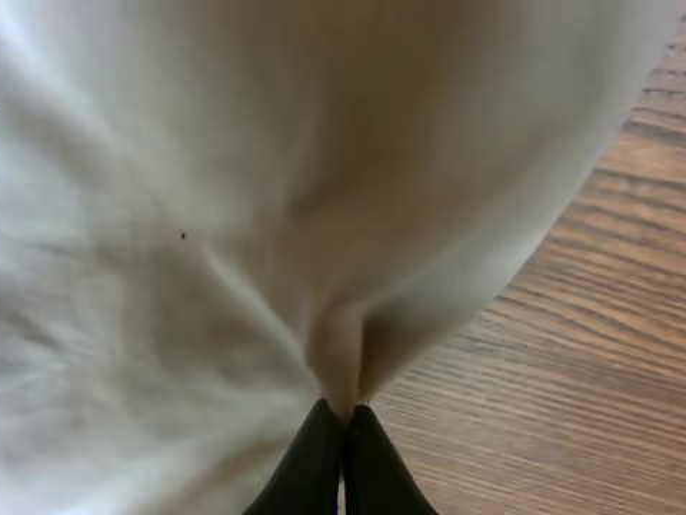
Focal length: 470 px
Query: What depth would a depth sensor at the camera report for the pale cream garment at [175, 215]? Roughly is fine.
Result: 0.13 metres
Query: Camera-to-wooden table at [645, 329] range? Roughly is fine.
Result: 0.14 metres
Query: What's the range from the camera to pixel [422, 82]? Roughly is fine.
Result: 0.12 metres
